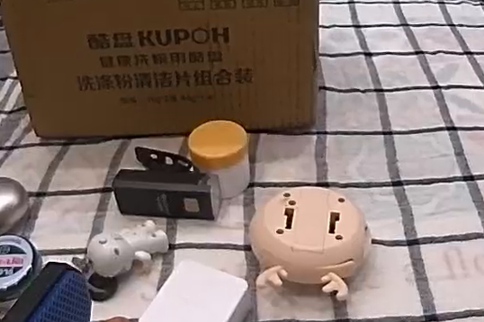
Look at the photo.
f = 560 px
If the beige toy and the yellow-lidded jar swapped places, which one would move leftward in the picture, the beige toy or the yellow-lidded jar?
The beige toy
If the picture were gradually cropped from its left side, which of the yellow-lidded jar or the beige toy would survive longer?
The beige toy
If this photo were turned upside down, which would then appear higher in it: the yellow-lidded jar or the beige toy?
The beige toy
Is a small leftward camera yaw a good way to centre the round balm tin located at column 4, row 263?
Yes
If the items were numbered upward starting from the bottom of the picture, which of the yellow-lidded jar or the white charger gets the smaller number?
The white charger
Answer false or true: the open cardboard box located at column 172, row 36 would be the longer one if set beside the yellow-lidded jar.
True
